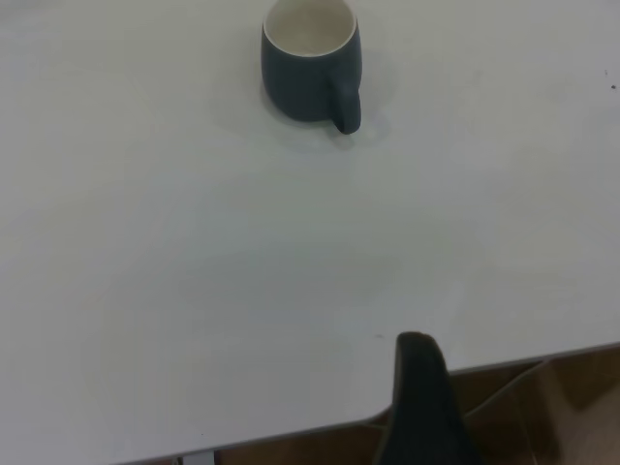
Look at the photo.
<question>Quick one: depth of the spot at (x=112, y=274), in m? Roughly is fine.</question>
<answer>0.50 m.</answer>
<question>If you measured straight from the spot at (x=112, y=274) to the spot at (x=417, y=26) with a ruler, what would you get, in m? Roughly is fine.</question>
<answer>0.39 m.</answer>
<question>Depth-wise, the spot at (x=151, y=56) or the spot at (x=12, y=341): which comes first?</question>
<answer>The spot at (x=12, y=341).</answer>
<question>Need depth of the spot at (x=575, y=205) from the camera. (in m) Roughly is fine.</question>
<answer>0.53 m.</answer>
